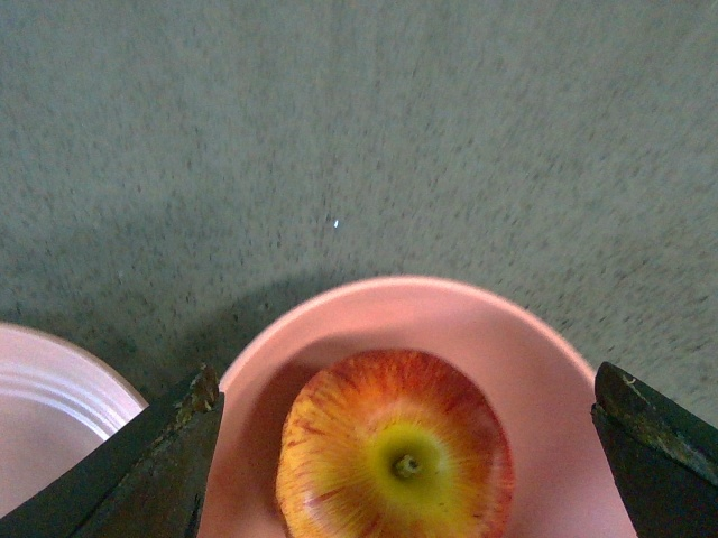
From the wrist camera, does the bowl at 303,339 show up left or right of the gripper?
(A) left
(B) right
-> A
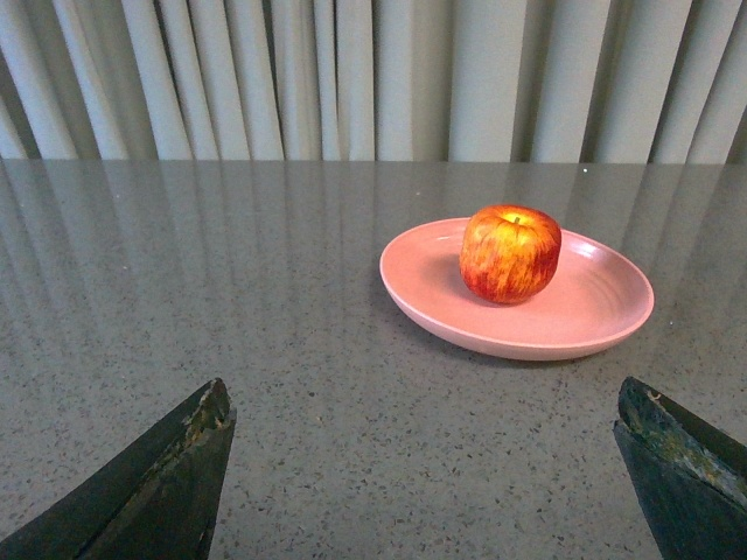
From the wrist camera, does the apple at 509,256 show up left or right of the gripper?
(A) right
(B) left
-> A
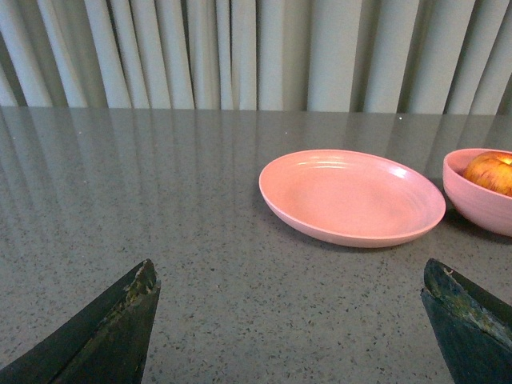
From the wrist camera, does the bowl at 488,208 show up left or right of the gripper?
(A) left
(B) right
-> B
